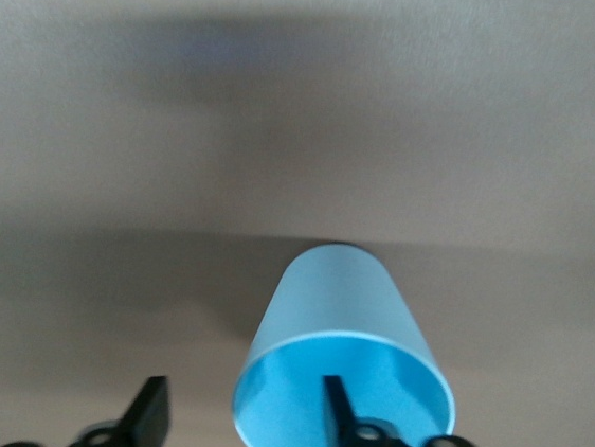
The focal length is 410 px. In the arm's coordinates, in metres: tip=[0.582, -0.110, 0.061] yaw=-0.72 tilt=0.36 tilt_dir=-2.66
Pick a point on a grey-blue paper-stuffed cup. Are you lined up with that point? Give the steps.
Grey-blue paper-stuffed cup: pixel (337, 319)
Going straight down, the gripper lands at: (245, 391)
Offset right in the image ~ 0.033 m
Offset up in the image ~ 0.042 m
Image right, in the arm's axes = (cos(yaw), sin(yaw)) = (cos(-0.72), sin(-0.72)) = (0.752, -0.659)
Image up, in the arm's axes = (-sin(yaw), cos(yaw)) = (0.659, 0.752)
Move = offset right * image right + offset up * image up = 0.033 * (0.752, -0.659) + 0.042 * (0.659, 0.752) = (0.052, 0.010) m
Goal = tip + move = (0.582, -0.110) + (0.052, 0.010) = (0.634, -0.100) m
Length of the move = sqrt(0.052**2 + 0.010**2) = 0.053 m
Lined up (within 0.02 m)? 0.053 >= 0.02, so no
